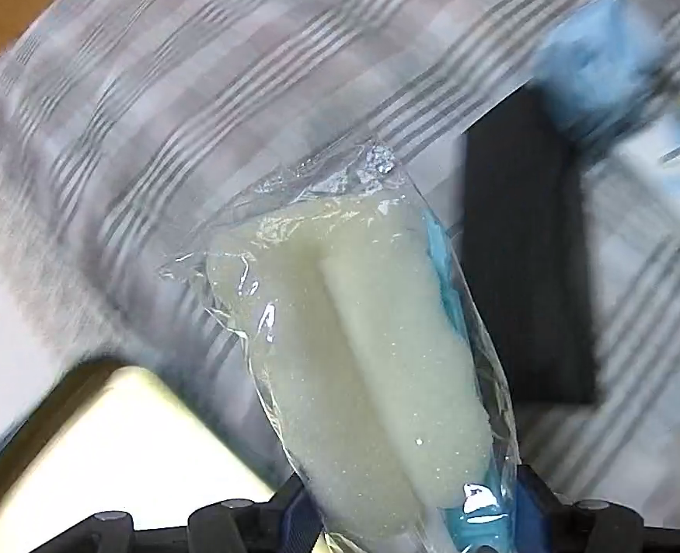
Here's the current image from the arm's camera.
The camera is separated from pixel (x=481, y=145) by 30cm.
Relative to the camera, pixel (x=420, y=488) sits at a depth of 12cm.
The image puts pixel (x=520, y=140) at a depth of 27cm.
